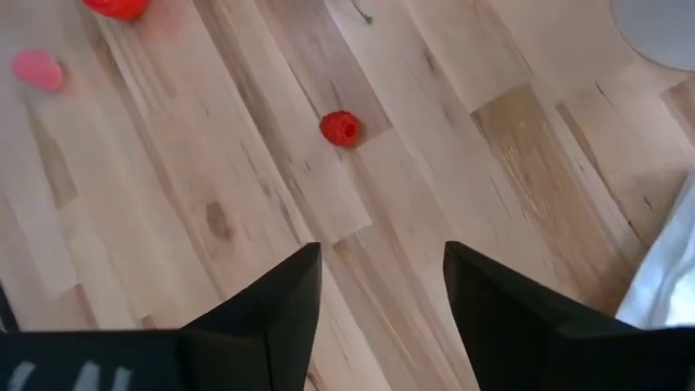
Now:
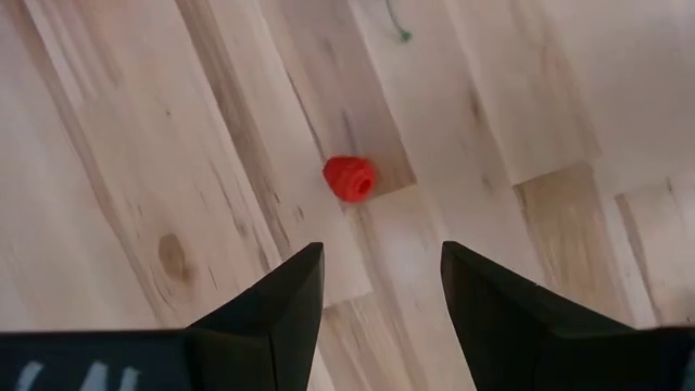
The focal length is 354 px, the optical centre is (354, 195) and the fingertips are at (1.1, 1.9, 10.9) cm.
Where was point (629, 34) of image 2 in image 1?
out of view
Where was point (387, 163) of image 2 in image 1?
[368, 115]
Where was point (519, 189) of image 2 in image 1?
[475, 115]
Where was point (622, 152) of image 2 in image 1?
[553, 69]
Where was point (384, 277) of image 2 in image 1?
[381, 210]
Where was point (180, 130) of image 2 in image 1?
[217, 122]
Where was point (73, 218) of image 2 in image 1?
[145, 203]
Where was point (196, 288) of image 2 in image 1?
[235, 243]
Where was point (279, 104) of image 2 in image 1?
[285, 88]
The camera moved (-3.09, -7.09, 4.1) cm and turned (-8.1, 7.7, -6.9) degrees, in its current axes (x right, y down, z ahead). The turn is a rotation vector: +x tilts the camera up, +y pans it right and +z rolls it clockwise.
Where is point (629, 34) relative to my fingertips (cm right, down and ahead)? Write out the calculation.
Same point in image 1: out of view, so can't triangulate
Depth ≈ 16.4 cm
Right of the camera ≈ 12.9 cm
Down from the camera ≈ -7.6 cm
From the fingertips = (right, down, depth) - fingertips = (12.9, -7.6, 16.4) - (1.1, 1.9, 10.9) = (11.8, -9.5, 5.5) cm
Between the fingers? no
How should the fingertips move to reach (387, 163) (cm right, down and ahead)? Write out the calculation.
Same point in image 1: (368, 115)
Lens distortion: small
Without the rotation = (368, 115) rotated by (8.1, -7.7, 6.9) degrees = (333, 60)
Parallax in y = 60 - 163 = -103 px
Pixels from centre = 60 - 195 = -135 px
Depth = (focal length * move down - pixels from centre * move ahead) / parallax = (354 * (-7.09) - (-135) * 4.1) / (-103) = (-2509.86 - (-553.5)) / (-103) = -1956.36 / (-103) = 19.0 cm
Right of the camera = (x - centre x) * depth / focal length = (387 - 354) * 19.0 / 354 = 1.8 cm
Down from the camera = (y - centre y) * depth / focal length = (163 - 195) * 19.0 / 354 = -1.7 cm
From the fingertips = (right, down, depth) - fingertips = (1.8, -1.7, 19.0) - (1.1, 1.9, 10.9) = (0.7, -3.6, 8.1) cm
Between the fingers? no
